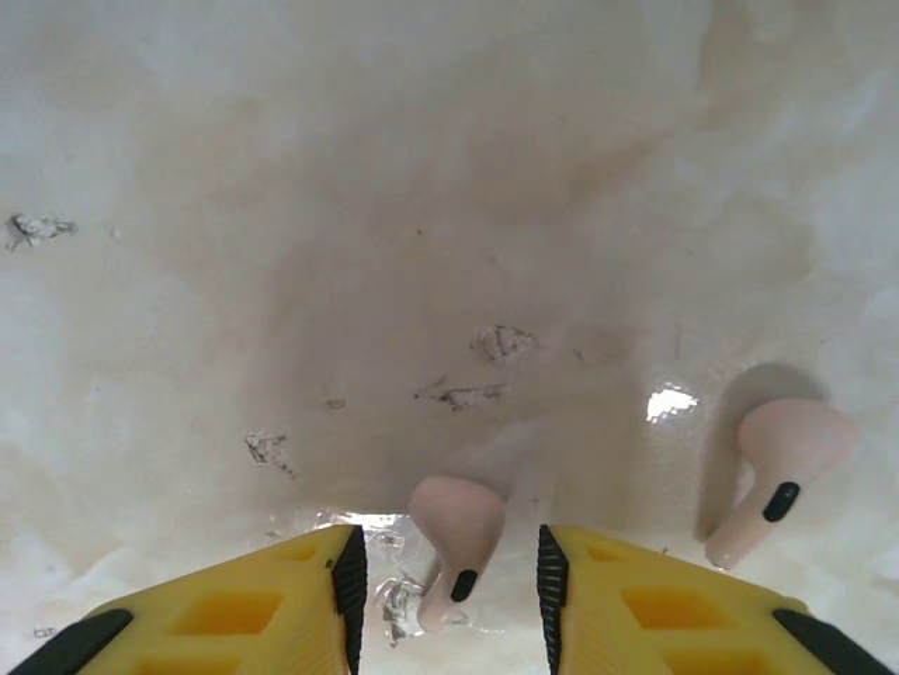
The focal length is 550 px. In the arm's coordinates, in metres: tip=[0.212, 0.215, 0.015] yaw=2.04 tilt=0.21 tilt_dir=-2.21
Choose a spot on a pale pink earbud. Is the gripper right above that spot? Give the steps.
Pale pink earbud: at (454, 540)
Spot straight below the gripper: (453, 552)
Gap right in the image ~ 0.000 m
Gap up in the image ~ 0.003 m
Image right, in the arm's axes = (cos(yaw), sin(yaw)) = (cos(2.04), sin(2.04)) = (-0.452, 0.892)
Image up, in the arm's axes = (-sin(yaw), cos(yaw)) = (-0.892, -0.452)
Move = gap right * image right + gap up * image up = 0.000 * (-0.452, 0.892) + 0.003 * (-0.892, -0.452) = (-0.003, -0.001) m
New position = tip + move = (0.212, 0.215) + (-0.003, -0.001) = (0.209, 0.214) m
Distance to move = sqrt((-0.003)**2 + (-0.001)**2) = 0.003 m
Lined up (within 0.02 m)? 0.003 < 0.02, so yes
